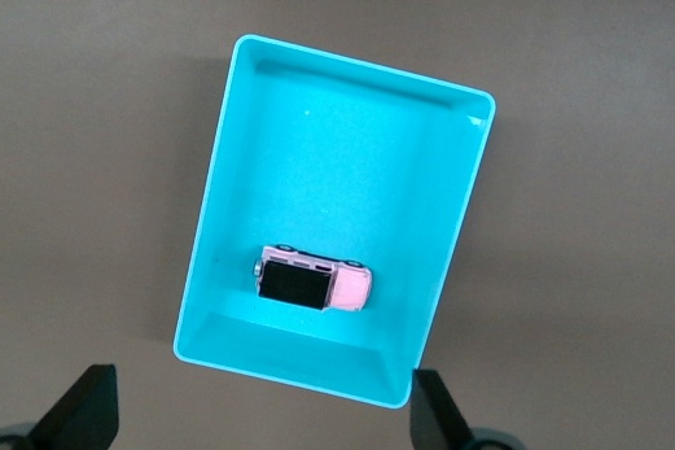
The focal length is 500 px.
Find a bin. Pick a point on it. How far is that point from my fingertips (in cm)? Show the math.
Where the fingertips would meet: pixel (268, 379), depth: about 16.4 cm
Bin: pixel (217, 186), depth: about 49.7 cm
Ahead = object depth - fingertip depth = 49.7 - 16.4 = 33.3 cm
Right of the fingertips: about -7.2 cm
Down from the fingertips: about -7.0 cm
Straight-line distance = sqrt(ahead^2 + right^2 + down^2) = sqrt(33.3^2 + (-7.2)^2 + (-7.0)^2) = 34.8 cm
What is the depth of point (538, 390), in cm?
59.4
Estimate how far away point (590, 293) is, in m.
0.573
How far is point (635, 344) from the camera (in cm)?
58.2
